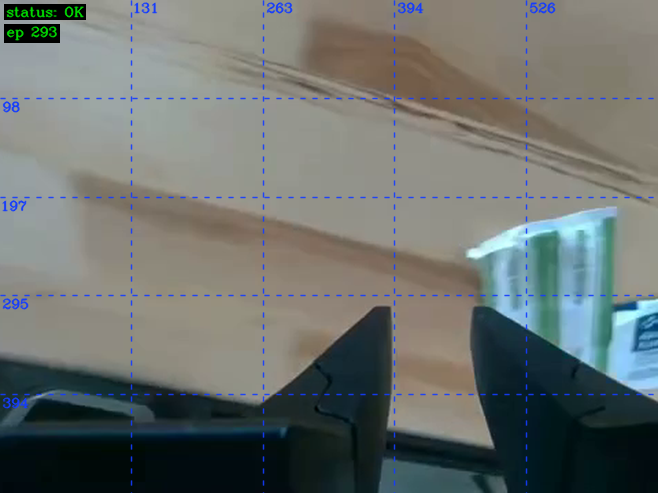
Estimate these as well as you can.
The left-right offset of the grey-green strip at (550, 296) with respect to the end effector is 4 cm right.
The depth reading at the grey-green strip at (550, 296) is 15 cm.
